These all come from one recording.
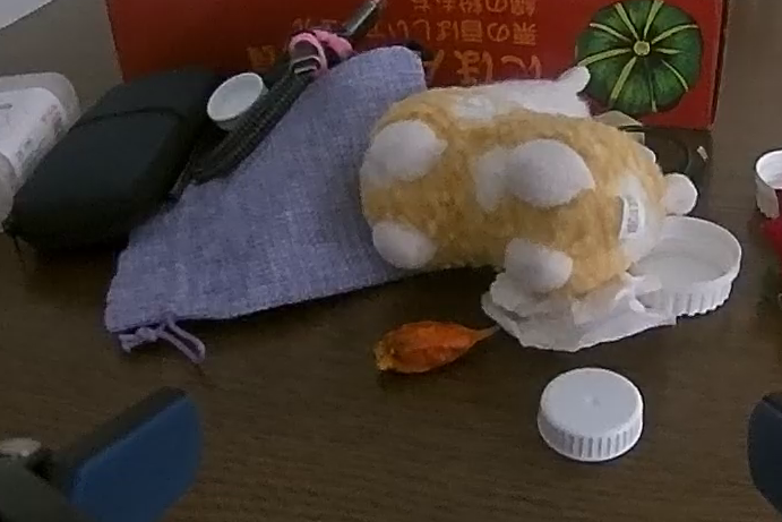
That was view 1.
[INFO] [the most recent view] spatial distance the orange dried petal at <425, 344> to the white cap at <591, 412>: 0.057 metres
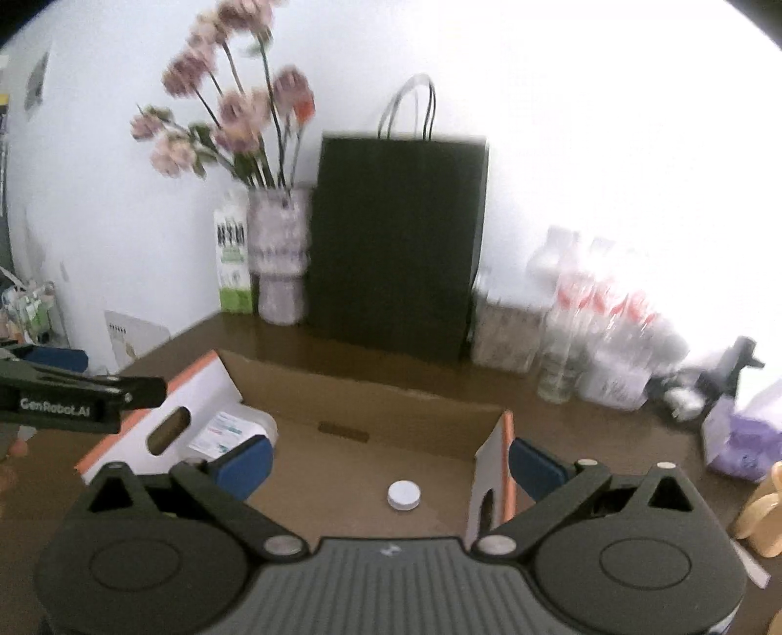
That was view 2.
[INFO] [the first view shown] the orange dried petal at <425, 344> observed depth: 0.259 metres
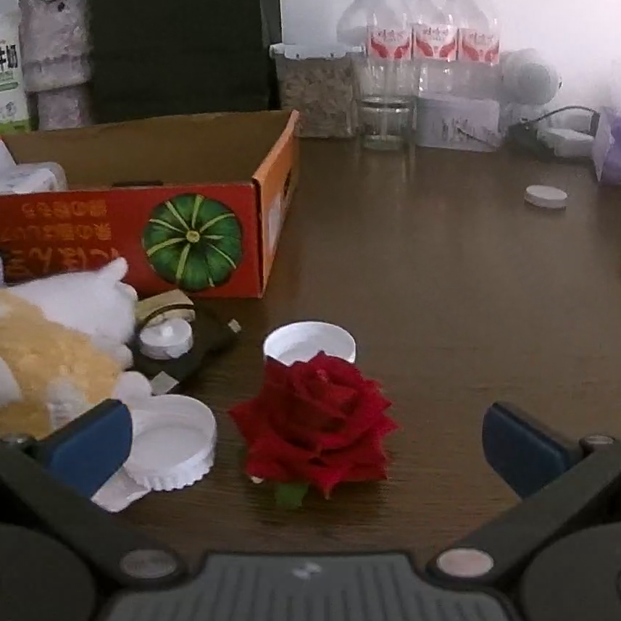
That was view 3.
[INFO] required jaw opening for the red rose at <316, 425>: 0.057 metres
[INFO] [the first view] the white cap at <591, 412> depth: 0.232 metres
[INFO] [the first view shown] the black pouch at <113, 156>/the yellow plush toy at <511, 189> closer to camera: the yellow plush toy
